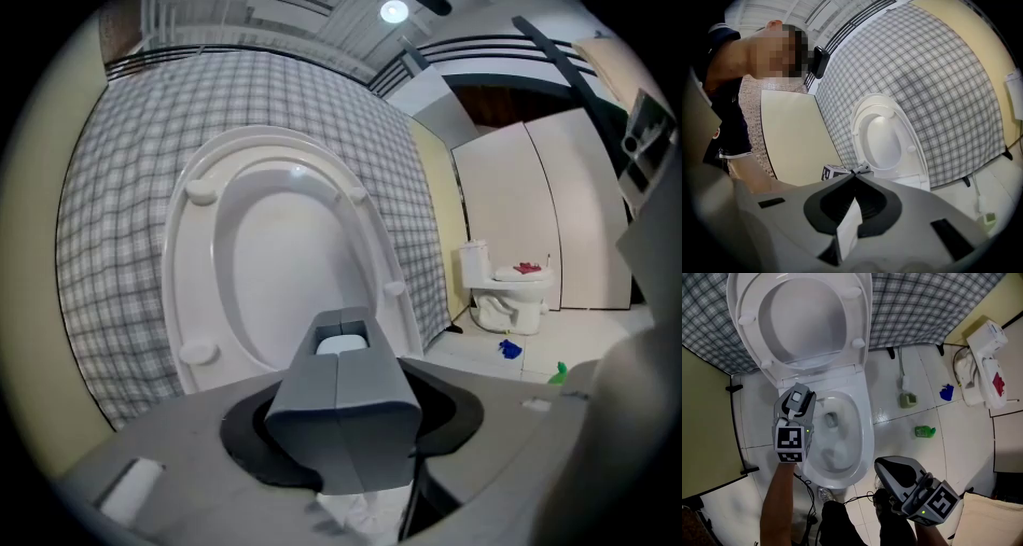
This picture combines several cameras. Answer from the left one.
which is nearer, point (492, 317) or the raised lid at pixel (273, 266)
the raised lid at pixel (273, 266)
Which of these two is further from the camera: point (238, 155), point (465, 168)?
point (465, 168)
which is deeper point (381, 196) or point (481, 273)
point (481, 273)
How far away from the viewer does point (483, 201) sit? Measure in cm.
119.4 cm
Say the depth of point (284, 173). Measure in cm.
24.4 cm
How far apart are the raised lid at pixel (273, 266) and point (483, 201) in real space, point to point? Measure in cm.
187.9 cm
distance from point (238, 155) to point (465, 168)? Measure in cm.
199.7 cm
